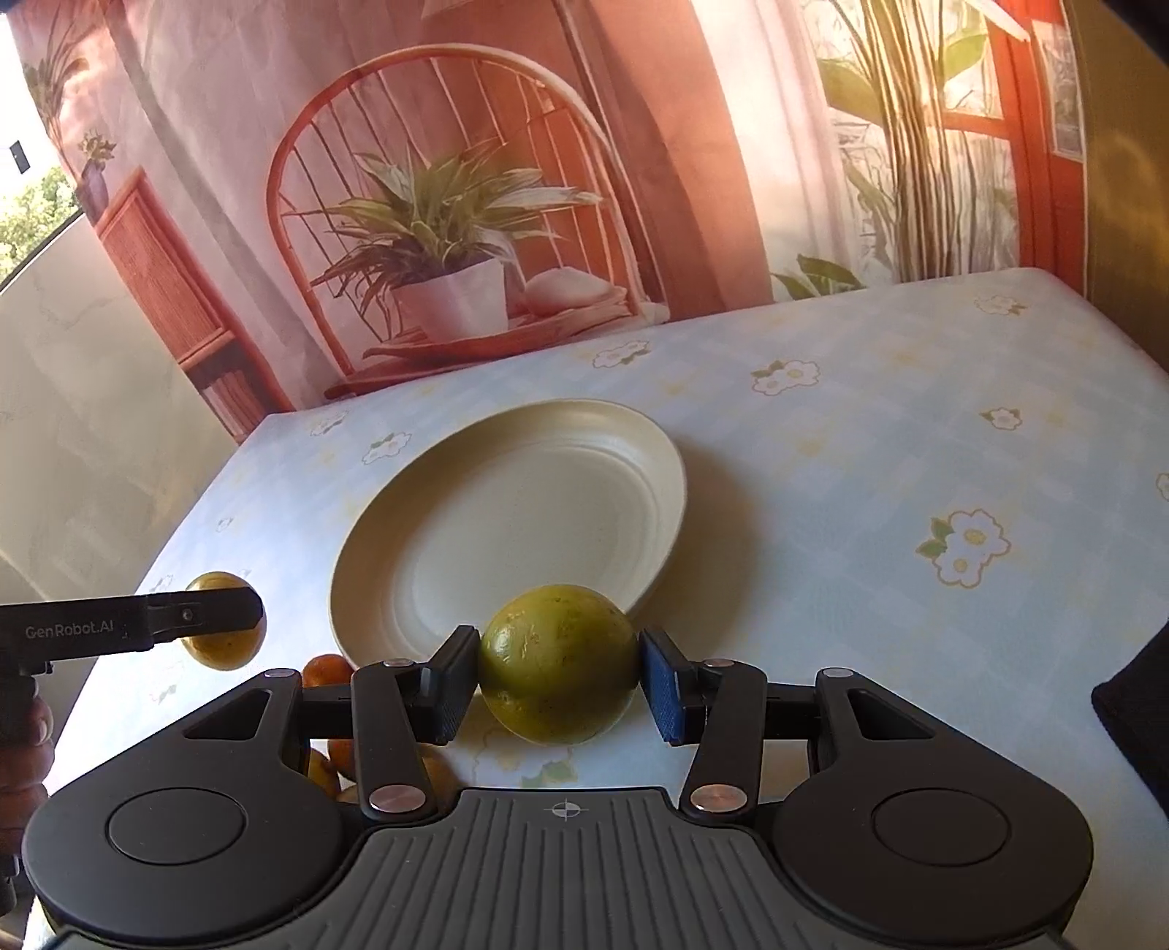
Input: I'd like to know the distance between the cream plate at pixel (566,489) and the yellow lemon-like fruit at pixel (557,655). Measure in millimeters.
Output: 182
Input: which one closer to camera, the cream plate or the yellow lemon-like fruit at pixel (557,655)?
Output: yellow lemon-like fruit
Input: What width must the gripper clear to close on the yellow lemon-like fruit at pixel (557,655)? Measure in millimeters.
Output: 38
